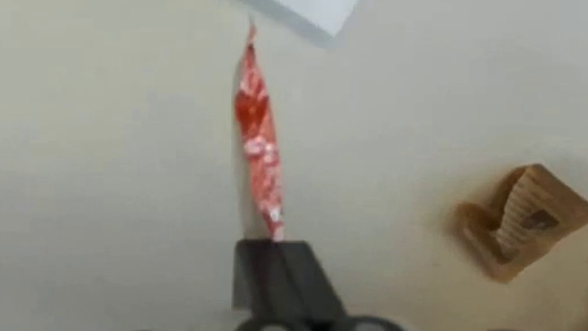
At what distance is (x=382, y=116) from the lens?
0.299m

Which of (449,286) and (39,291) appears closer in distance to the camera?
(39,291)

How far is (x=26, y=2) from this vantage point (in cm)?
22.6

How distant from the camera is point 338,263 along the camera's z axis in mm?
333

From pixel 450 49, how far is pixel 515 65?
0.028 metres

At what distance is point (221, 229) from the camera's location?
0.301 metres

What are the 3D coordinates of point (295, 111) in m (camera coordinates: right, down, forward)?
(0.000, -0.018, 0.284)

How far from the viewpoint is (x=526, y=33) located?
0.302 meters

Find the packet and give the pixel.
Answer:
(259,127)

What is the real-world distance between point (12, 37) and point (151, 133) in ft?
0.185

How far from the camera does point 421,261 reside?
0.349 m

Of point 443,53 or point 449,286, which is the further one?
point 449,286

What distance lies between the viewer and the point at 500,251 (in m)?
0.352

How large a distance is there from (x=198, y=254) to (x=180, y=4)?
99mm

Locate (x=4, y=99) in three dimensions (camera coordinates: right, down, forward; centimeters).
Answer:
(-8.6, -2.0, 23.9)

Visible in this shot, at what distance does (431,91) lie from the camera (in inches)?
11.83

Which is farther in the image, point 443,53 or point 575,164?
point 575,164

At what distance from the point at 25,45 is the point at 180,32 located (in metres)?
0.046
